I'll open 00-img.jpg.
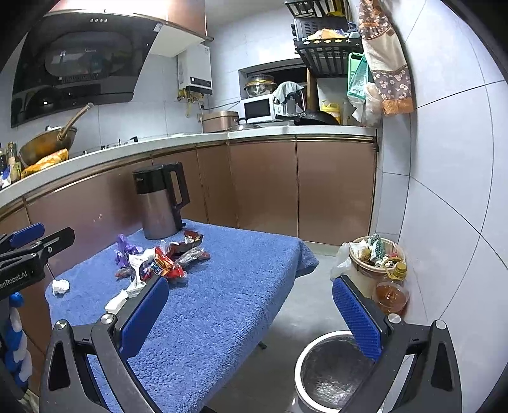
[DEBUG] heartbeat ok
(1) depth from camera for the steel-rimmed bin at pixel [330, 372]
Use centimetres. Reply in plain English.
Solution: The steel-rimmed bin at pixel [330, 372] is at a depth of 44.4 cm.
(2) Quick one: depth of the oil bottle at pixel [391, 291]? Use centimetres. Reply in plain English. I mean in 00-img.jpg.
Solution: The oil bottle at pixel [391, 291] sits 54.8 cm from the camera.
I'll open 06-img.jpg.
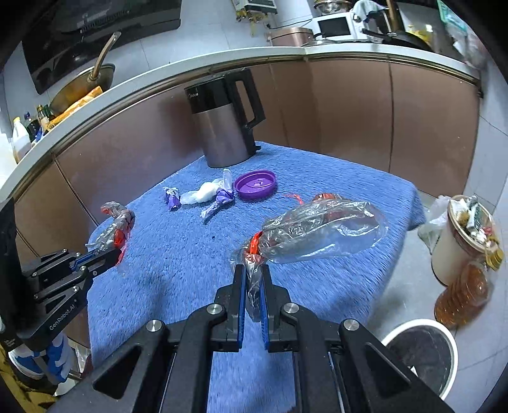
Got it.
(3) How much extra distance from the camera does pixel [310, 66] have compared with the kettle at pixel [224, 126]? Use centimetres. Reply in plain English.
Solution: The depth of pixel [310, 66] exceeds that of the kettle at pixel [224, 126] by 32.5 cm.
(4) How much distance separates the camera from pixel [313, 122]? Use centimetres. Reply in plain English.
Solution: The distance from the camera to pixel [313, 122] is 96.6 cm.
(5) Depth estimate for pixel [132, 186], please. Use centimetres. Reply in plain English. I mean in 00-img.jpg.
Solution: Looking through the camera, pixel [132, 186] is about 65.4 cm away.
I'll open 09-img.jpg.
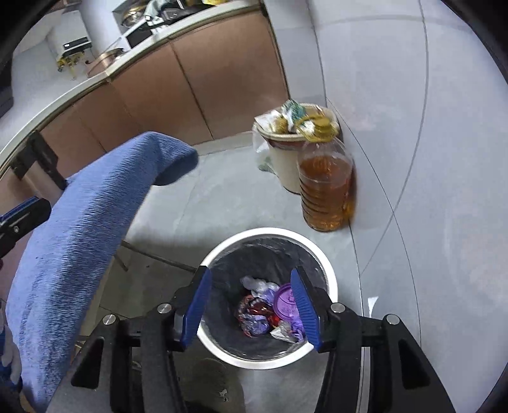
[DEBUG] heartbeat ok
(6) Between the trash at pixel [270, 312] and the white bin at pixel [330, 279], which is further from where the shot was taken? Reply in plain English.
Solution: Looking at the white bin at pixel [330, 279] and the trash at pixel [270, 312], the one further back is the trash.
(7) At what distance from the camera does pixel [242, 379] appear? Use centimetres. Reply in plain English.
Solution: Pixel [242, 379] sits 40.0 cm from the camera.
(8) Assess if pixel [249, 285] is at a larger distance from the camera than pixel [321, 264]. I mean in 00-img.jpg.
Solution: no
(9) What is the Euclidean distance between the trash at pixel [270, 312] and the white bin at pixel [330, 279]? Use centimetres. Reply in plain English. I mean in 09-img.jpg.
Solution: The estimated distance from the white bin at pixel [330, 279] to the trash at pixel [270, 312] is 19.4 cm.
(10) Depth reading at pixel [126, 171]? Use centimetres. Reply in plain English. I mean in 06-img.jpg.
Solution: The distance between the camera and pixel [126, 171] comes out to 47.7 cm.
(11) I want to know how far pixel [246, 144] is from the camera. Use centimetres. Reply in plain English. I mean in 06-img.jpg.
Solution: Pixel [246, 144] has a depth from the camera of 48.5 cm.
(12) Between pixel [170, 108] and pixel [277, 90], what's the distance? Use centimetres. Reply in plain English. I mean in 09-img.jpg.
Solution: Pixel [277, 90] lies at a distance from pixel [170, 108] of about 56.6 cm.
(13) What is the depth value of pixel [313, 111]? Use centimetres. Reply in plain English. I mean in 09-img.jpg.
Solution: The depth of pixel [313, 111] is 61.2 cm.
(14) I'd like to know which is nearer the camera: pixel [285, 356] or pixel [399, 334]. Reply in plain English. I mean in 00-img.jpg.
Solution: Measured from the camera, the closer of pixel [285, 356] and pixel [399, 334] is pixel [399, 334].
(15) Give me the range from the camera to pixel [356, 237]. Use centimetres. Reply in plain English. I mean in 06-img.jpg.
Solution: The camera is separated from pixel [356, 237] by 11.3 cm.
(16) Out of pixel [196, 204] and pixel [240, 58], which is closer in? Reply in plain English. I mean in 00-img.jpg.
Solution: Out of pixel [196, 204] and pixel [240, 58], closest to the camera is pixel [196, 204].
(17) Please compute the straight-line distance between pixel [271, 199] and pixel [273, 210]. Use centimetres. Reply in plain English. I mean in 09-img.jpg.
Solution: Straight-line distance, pixel [271, 199] to pixel [273, 210]: 5.8 cm.
